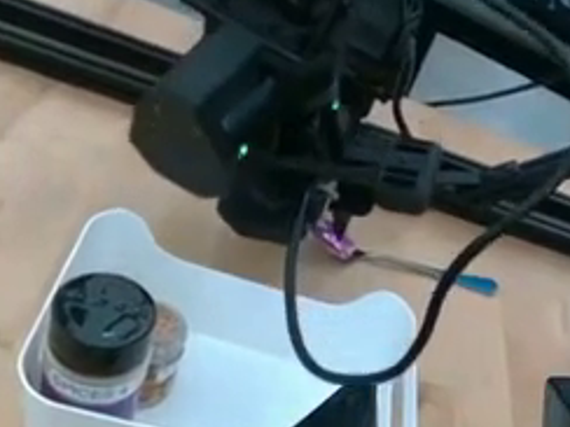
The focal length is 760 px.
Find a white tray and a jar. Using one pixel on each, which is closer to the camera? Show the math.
White tray: pixel (241, 395), depth: about 46.4 cm
Jar: pixel (101, 325), depth: about 32.7 cm
Compare the depths: 32.7 < 46.4
Closer to the camera: jar
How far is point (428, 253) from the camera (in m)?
0.643
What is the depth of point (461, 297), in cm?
61.9
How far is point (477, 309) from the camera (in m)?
0.617
